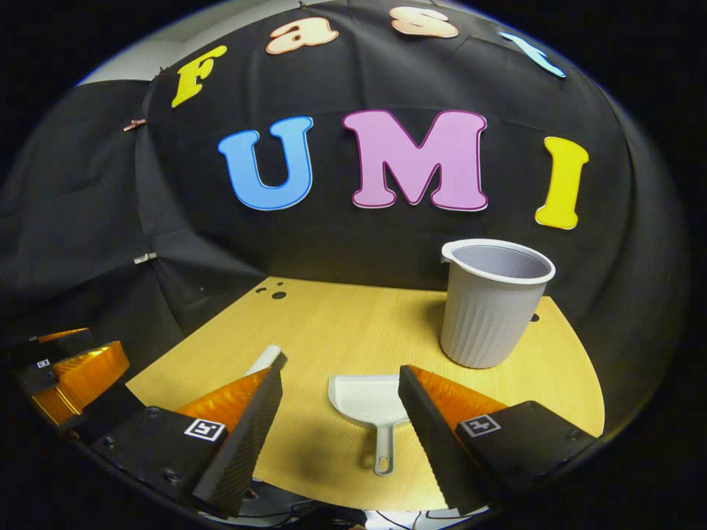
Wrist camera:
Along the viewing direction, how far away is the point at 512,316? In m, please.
0.347m, roughly.

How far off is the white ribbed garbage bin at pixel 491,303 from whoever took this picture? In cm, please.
It's about 35.4cm away.

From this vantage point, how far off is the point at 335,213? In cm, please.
The camera is 66.9cm from the point at 335,213.

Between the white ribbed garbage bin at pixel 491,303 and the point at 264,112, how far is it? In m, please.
Looks like 0.756m.

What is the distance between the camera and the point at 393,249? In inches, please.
27.9in or so.

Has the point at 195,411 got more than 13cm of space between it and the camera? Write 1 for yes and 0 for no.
0

